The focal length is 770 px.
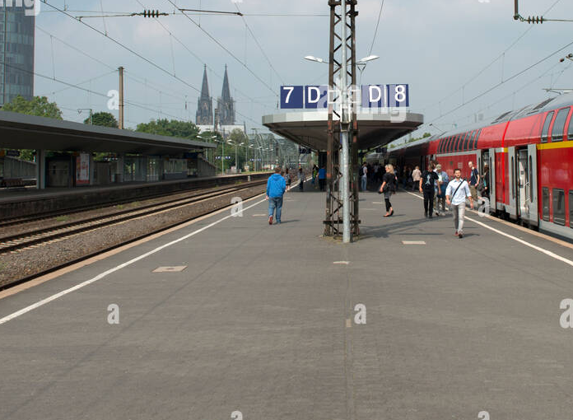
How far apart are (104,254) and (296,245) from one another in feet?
14.3

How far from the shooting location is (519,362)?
7.31 meters

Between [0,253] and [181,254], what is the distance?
513 cm

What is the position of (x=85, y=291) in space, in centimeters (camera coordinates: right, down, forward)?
(-315, 126, 1268)

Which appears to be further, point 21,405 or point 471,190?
point 471,190

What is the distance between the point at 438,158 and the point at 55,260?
2748cm

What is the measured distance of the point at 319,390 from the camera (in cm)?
661

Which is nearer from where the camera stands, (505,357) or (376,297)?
(505,357)

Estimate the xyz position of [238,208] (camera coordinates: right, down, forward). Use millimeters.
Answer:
(-2045, -77, 33648)

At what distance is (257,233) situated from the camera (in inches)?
861

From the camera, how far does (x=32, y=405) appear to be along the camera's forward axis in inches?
255

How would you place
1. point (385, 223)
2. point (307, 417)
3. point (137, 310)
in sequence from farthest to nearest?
point (385, 223)
point (137, 310)
point (307, 417)

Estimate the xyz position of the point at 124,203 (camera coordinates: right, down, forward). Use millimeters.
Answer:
(-9159, -458, 45126)

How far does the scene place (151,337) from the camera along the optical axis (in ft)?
29.5

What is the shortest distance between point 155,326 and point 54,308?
2.23m

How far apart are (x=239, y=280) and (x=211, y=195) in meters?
40.7

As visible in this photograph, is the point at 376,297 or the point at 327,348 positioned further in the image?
the point at 376,297

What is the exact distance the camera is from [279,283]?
12.7 metres

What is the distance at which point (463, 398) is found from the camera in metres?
6.23

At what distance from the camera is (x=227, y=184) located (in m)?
81.0

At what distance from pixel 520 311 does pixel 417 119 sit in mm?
35783

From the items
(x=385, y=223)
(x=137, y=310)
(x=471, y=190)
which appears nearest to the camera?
(x=137, y=310)

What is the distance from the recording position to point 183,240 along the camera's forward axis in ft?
67.2
